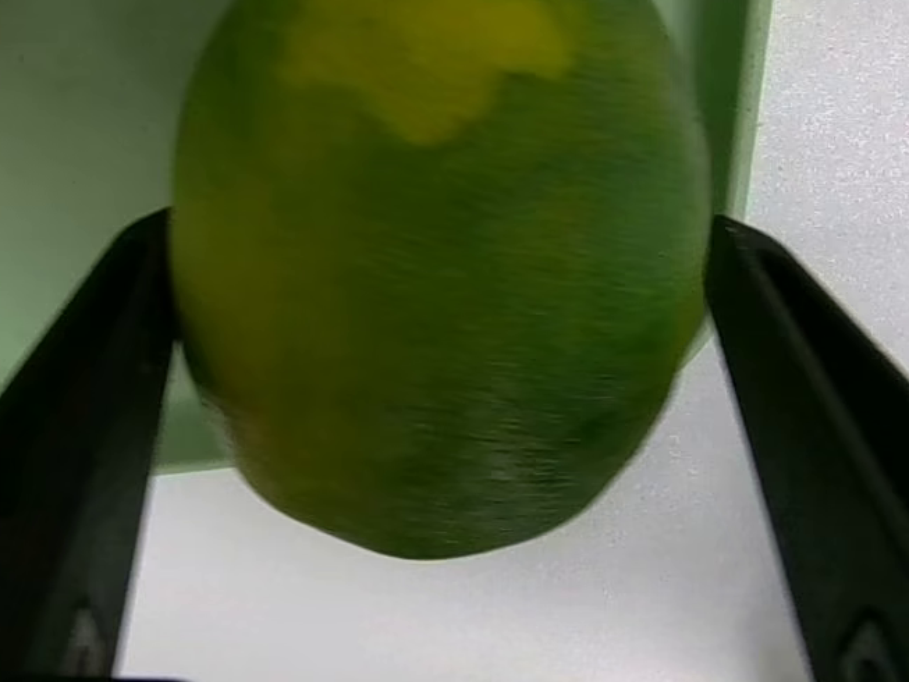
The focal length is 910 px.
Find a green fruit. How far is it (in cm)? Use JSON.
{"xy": [441, 174], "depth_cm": 8.8}
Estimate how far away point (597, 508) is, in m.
0.205
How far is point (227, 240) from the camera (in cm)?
9.9
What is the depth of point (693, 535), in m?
0.212
